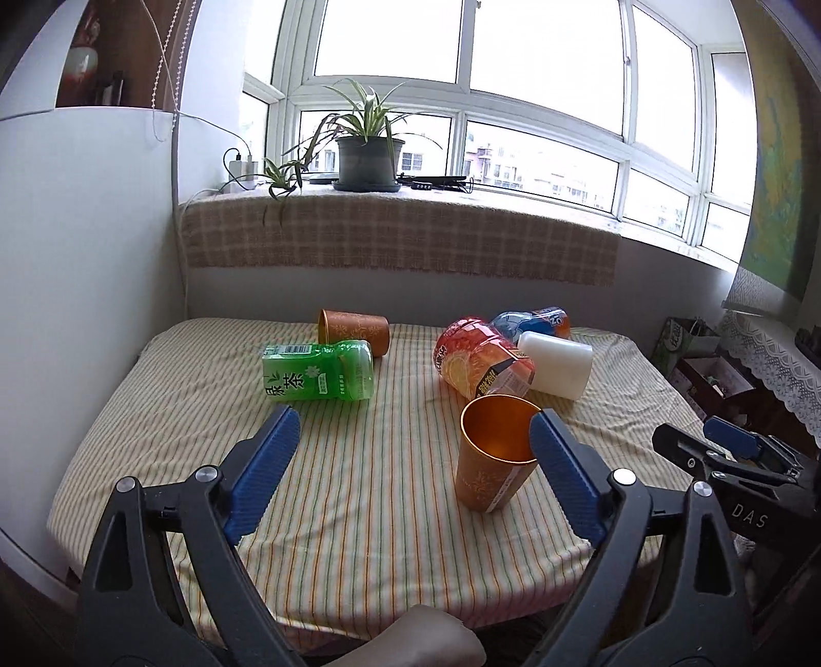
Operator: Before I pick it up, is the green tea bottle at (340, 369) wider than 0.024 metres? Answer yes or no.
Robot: yes
